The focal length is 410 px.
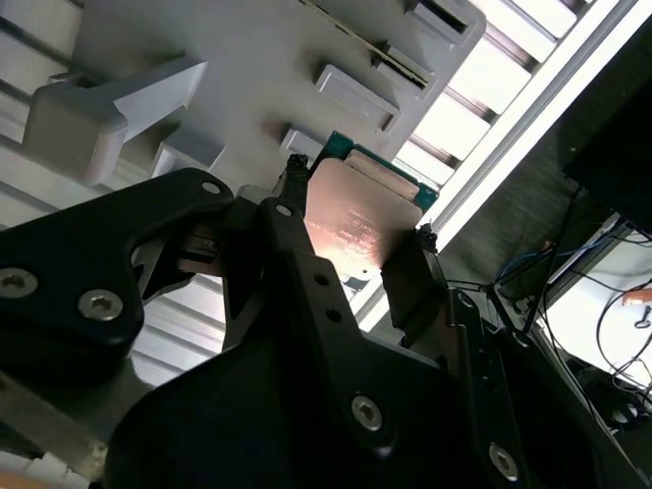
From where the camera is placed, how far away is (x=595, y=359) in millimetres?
1395

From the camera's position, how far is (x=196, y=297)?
368mm

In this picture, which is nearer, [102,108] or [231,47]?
[102,108]

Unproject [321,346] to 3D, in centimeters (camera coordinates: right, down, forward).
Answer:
(0.0, 1.8, 6.9)

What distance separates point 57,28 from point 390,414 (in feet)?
1.03

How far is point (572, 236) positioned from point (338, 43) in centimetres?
125.4

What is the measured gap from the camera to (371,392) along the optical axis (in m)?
0.07

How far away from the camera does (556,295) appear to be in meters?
1.25

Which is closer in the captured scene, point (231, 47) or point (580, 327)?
point (231, 47)

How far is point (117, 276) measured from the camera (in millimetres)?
69

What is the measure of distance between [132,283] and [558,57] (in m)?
0.30

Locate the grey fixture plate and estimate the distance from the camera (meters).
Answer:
(256, 61), 0.260 meters

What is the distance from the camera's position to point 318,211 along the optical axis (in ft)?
0.47

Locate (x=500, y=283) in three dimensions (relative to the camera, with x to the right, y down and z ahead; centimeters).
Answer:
(55.0, 12.8, 125.6)

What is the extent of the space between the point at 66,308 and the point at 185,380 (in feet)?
0.07

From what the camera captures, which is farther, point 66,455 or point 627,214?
point 627,214

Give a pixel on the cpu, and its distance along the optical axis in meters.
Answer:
[359, 216], 0.144 meters

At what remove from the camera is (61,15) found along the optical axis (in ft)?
0.83

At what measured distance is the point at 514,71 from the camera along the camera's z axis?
0.27 metres
